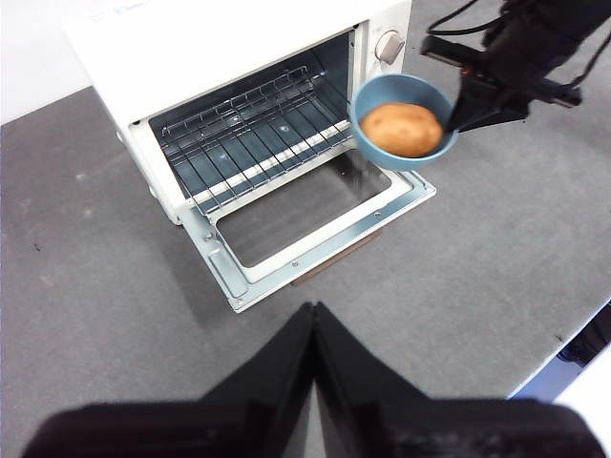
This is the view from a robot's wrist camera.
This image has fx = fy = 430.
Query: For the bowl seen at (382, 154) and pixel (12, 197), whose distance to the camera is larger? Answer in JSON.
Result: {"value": "pixel (12, 197)"}
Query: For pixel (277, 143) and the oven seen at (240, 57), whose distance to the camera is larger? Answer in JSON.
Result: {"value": "pixel (277, 143)"}
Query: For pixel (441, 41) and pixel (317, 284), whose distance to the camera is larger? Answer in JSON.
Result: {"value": "pixel (317, 284)"}
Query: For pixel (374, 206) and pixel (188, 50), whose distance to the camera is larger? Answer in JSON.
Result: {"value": "pixel (374, 206)"}
